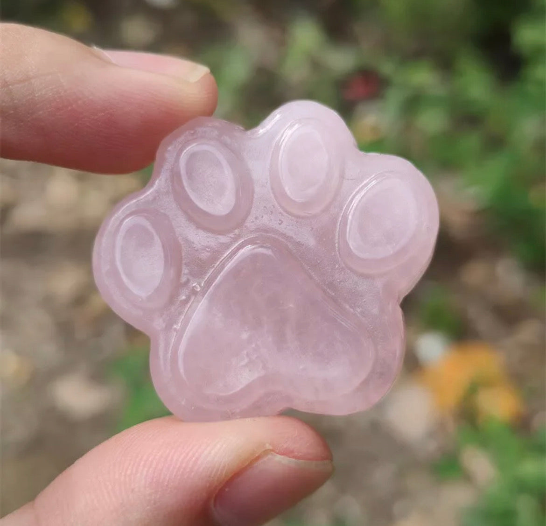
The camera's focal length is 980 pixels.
What is the depth value of the pink translucent crystal? Give it in millimetres.

110 mm

Depth of the point at column 176, row 69 from the viewer? Give it in millimetres.

122 mm

how far away is the point at column 176, row 69 from the pink translucent crystal at column 268, row 265
Give it in millimetres.

30 mm

What is the direct line distance between the point at column 192, row 358 and the point at column 28, row 83? Give it in millimetres.

37 mm

what depth is the point at column 28, row 83 at
Give it in millimetres.

113 mm

